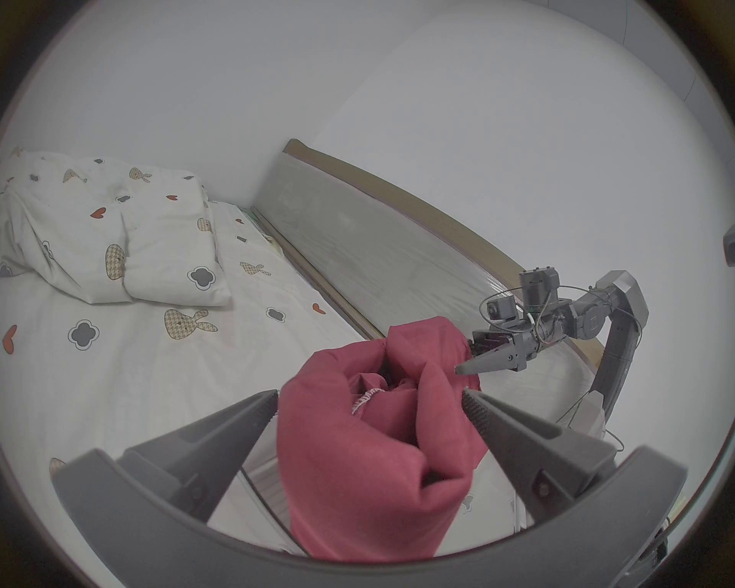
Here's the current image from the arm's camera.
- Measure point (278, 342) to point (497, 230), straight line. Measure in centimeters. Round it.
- approximately 65 cm
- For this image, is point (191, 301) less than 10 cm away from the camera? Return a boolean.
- false
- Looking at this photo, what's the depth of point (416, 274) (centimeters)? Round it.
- approximately 50 cm
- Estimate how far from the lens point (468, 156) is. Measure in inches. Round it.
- approximately 22 in
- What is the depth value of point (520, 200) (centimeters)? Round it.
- approximately 49 cm
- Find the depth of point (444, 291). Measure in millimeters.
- approximately 465 mm
